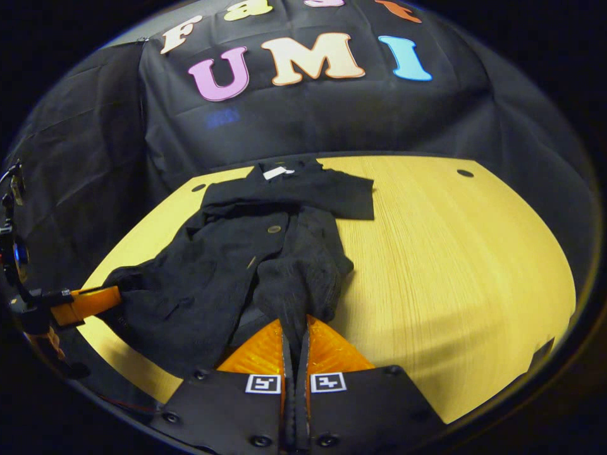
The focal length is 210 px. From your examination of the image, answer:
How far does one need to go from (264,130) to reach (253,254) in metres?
0.701

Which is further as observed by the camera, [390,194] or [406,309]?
[390,194]

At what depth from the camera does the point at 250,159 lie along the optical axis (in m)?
0.854

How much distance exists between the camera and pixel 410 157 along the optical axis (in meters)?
0.570

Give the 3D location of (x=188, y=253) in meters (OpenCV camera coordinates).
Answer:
(-0.178, 0.042, 0.288)

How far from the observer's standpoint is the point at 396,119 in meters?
0.662

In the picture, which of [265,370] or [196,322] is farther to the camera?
[196,322]

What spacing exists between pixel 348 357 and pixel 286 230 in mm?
250

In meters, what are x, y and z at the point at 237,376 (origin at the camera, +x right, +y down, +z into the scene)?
(-0.026, 0.068, 0.060)

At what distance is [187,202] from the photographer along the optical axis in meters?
0.526

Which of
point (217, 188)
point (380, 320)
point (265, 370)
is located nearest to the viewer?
point (265, 370)

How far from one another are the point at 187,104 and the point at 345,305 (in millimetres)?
1050

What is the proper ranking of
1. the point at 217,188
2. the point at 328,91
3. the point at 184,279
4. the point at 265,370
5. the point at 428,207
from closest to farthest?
the point at 265,370
the point at 184,279
the point at 428,207
the point at 217,188
the point at 328,91

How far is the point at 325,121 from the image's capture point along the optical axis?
718 mm

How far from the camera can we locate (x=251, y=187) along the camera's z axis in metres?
0.409

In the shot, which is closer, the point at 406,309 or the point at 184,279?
the point at 406,309

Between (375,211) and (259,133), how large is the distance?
2.197 feet

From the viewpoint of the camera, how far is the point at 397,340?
0.511 feet

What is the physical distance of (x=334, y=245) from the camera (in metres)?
0.267

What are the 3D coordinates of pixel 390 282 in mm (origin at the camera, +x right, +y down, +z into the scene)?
(102, 69, 218)

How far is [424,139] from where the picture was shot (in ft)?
2.265

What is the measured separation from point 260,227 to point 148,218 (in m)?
0.427

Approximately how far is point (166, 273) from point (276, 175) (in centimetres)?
38.2
